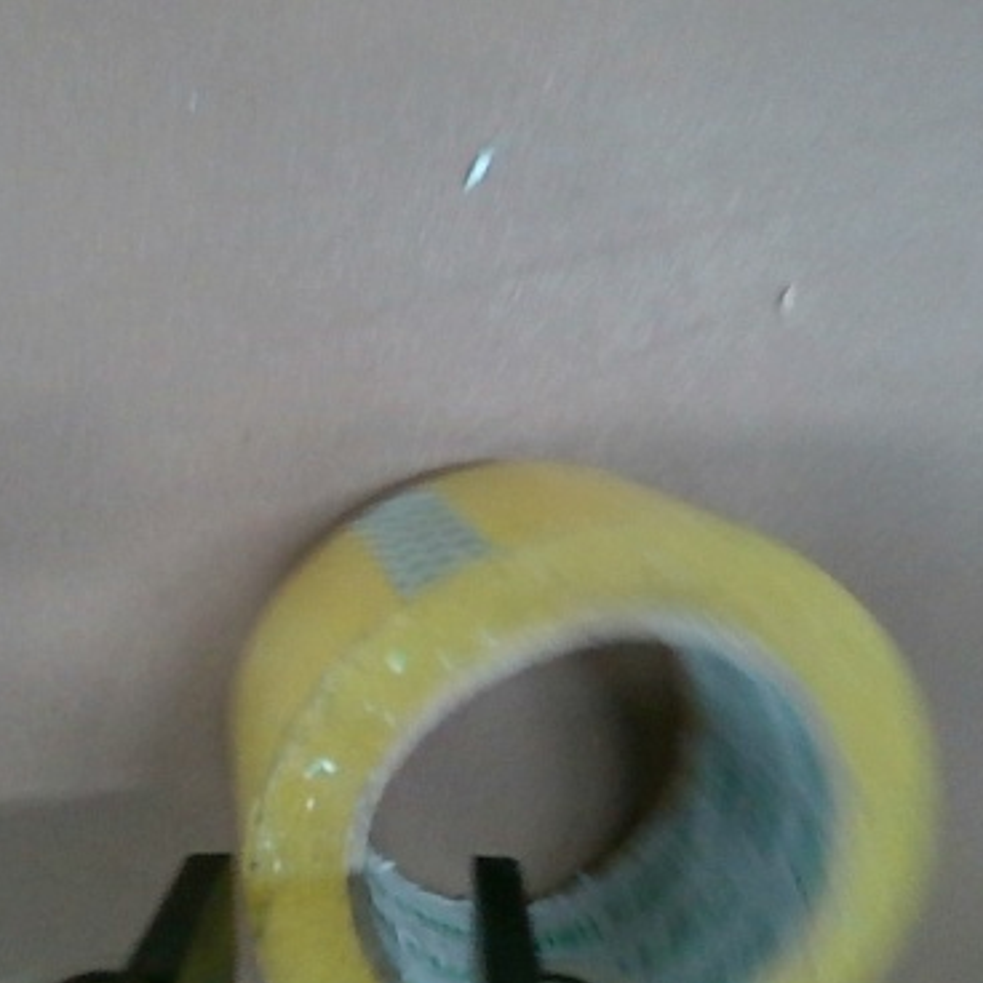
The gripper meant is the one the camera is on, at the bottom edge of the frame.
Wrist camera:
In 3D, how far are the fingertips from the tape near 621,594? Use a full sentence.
Right now, the tape near 621,594 is 0.073 m from the gripper tips.

